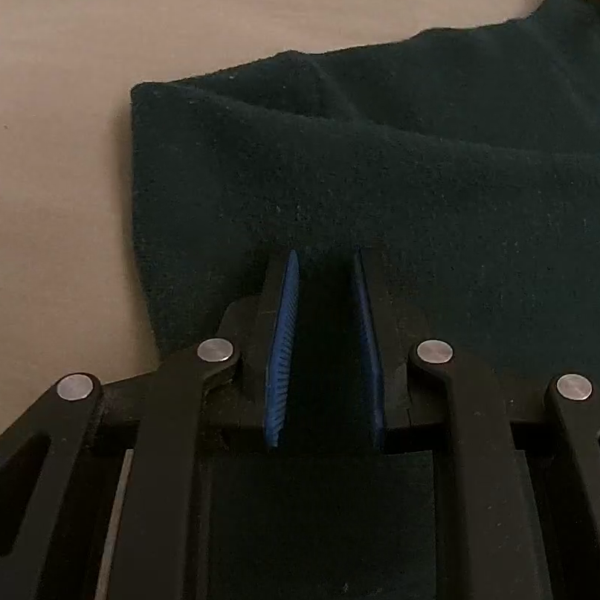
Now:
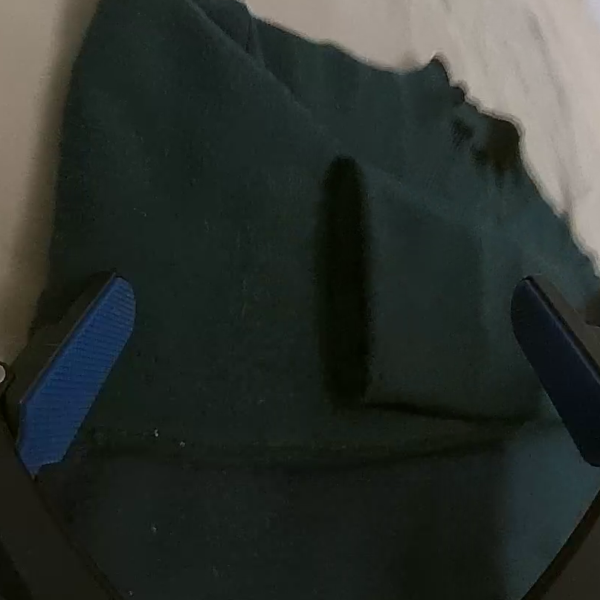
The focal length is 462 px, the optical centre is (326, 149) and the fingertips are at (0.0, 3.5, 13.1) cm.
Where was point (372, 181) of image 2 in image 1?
[550, 170]
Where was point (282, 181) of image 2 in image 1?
[420, 237]
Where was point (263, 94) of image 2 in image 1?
[349, 149]
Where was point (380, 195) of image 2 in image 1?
[567, 181]
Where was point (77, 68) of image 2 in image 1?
[136, 234]
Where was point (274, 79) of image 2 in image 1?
[362, 124]
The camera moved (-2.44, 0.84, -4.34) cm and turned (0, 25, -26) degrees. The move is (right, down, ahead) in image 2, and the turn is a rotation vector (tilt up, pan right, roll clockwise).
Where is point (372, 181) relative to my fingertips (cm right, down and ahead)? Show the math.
Match in image 1: (550, 170)
Lens distortion: too large to triangulate
Depth by eye: about 19.8 cm
Right of the camera = (x - centre x) * depth / focal length = (372 - 326) * 19.8 / 462 = 2.0 cm
Down from the camera = (y - centre y) * depth / focal length = (181 - 149) * 19.8 / 462 = 1.4 cm
Offset = (right, down, depth) - fingertips = (2.0, 1.4, 19.8) - (0.0, 3.5, 13.1) = (2.0, -2.1, 6.7) cm
Is that point where the fingertips would close? no
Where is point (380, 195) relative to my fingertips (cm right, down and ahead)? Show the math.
Match in image 1: (567, 181)
Lens distortion: too large to triangulate
Depth by eye: about 19.8 cm
Right of the camera = (x - centre x) * depth / focal length = (380 - 326) * 19.8 / 462 = 2.3 cm
Down from the camera = (y - centre y) * depth / focal length = (195 - 149) * 19.8 / 462 = 2.0 cm
Offset = (right, down, depth) - fingertips = (2.3, 2.0, 19.8) - (0.0, 3.5, 13.1) = (2.3, -1.5, 6.7) cm
Is that point where the fingertips would close? no
